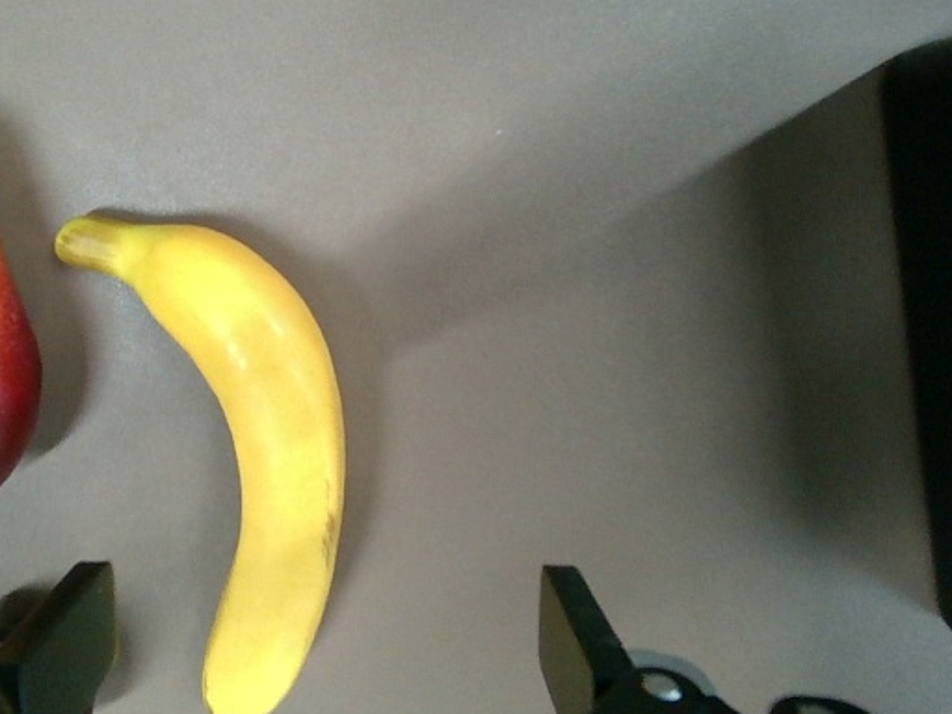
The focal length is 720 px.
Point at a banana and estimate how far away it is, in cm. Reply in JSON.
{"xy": [251, 339], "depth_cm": 21.6}
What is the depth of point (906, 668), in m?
0.289
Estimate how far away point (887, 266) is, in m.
0.244
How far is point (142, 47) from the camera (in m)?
0.226
